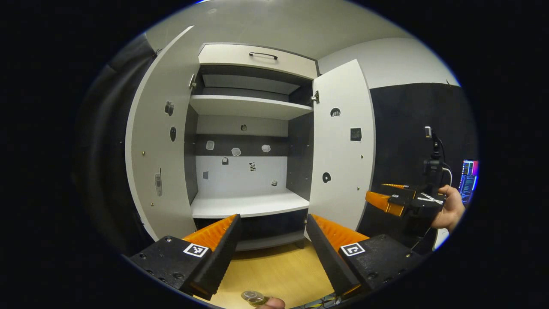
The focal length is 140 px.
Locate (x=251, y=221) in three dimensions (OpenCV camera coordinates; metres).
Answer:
(-0.112, 0.383, 0.634)

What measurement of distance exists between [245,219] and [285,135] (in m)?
0.561

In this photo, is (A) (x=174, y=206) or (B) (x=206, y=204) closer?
(A) (x=174, y=206)

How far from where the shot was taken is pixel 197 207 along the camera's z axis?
0.411 metres

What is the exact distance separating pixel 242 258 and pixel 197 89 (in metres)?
0.857

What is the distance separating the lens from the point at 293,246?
1.832 ft

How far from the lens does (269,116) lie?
654 millimetres

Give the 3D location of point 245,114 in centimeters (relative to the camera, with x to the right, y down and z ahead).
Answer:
(-13.2, -22.5, 61.8)

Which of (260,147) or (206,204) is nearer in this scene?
(206,204)

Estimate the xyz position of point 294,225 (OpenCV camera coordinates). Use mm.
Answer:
(105, 390, 592)

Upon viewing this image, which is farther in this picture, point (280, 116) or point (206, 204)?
point (280, 116)

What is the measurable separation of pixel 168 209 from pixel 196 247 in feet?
0.719

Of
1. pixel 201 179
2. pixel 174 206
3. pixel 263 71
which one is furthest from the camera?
pixel 201 179

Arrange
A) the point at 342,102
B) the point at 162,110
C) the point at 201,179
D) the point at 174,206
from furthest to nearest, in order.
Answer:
1. the point at 201,179
2. the point at 342,102
3. the point at 174,206
4. the point at 162,110

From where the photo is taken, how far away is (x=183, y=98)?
28.2 cm

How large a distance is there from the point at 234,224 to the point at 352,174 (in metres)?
0.320

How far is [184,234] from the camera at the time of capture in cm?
24.6

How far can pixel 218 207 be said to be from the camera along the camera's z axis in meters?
0.438

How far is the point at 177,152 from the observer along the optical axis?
291mm

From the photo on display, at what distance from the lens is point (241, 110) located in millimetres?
556

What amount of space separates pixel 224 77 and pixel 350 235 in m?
0.685

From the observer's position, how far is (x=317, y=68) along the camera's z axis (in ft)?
1.609

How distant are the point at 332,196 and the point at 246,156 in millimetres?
443
